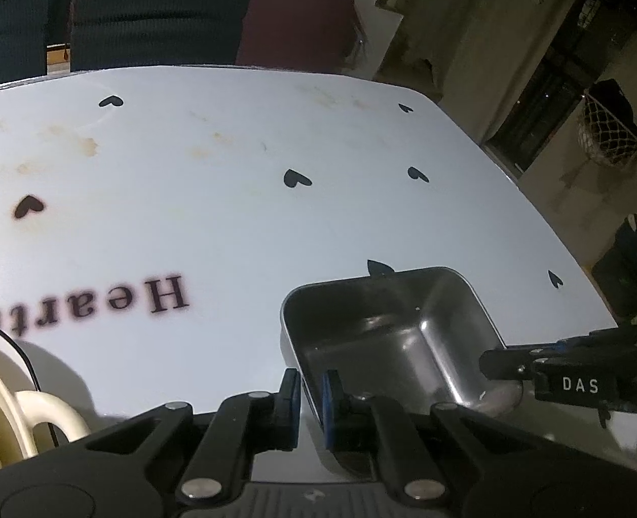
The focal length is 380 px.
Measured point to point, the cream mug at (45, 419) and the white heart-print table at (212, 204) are 19.9 cm apart.
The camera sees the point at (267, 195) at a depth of 29.9 cm.
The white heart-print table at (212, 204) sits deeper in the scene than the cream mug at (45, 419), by 17.2 cm.
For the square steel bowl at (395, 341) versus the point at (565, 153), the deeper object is the point at (565, 153).
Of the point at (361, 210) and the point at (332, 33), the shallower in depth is the point at (361, 210).
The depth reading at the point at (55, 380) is 15.6 cm.
